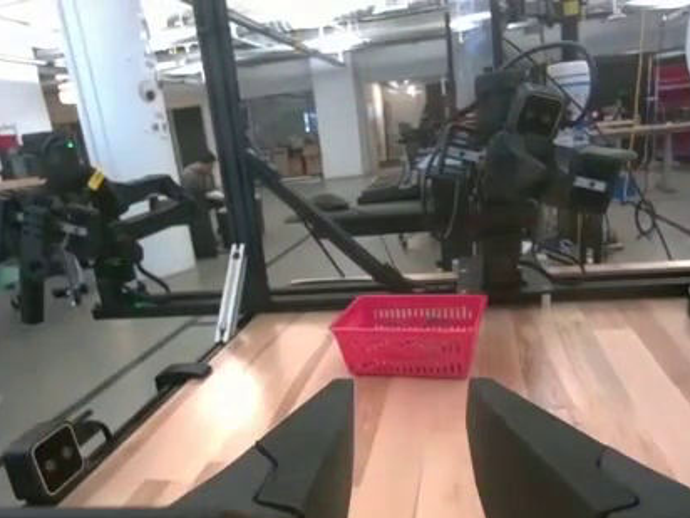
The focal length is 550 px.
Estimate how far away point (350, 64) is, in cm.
439.0
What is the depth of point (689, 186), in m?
4.265
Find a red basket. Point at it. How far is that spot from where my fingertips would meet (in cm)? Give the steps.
Where the fingertips would meet: pixel (414, 398), depth ≈ 10.9 cm
Red basket: pixel (404, 334), depth ≈ 53.9 cm
Ahead = object depth - fingertip depth = 53.9 - 10.9 = 43.0 cm
Right of the fingertips ≈ 3.2 cm
Down from the fingertips ≈ 1.0 cm
Total distance = sqrt(ahead^2 + right^2 + down^2) = sqrt(43.0^2 + 3.2^2 + 1.0^2) = 43.1 cm
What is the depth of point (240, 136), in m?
0.745
